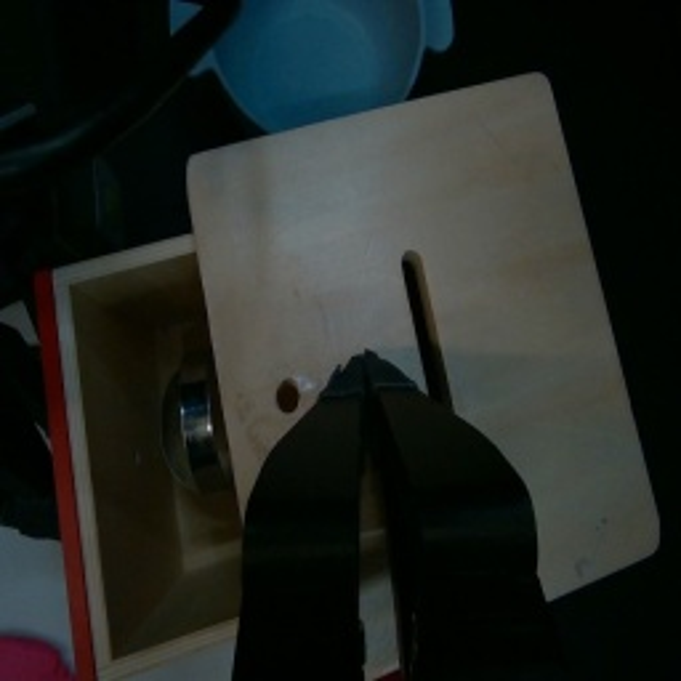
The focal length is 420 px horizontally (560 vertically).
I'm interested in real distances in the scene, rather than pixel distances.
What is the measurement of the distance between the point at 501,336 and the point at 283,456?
0.291 ft

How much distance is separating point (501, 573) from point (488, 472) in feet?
0.044

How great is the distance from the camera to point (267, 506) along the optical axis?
0.074 meters

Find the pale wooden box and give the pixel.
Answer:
(480, 243)

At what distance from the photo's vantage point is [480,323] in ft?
0.464

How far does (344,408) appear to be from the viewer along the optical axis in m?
0.106

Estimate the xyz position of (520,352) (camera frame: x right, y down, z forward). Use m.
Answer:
(0.062, 0.003, 0.143)

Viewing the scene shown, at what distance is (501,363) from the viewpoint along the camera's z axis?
0.464 feet

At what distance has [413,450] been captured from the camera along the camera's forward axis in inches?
3.45

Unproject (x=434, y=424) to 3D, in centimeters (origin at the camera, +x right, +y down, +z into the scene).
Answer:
(2.2, 1.4, 9.6)

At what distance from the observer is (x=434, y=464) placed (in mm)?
83

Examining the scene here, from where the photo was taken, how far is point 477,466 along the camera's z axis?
80 millimetres

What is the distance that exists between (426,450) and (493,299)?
0.071 m

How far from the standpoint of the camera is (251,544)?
7.2cm

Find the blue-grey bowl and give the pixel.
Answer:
(333, 51)

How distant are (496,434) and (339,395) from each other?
6.0cm
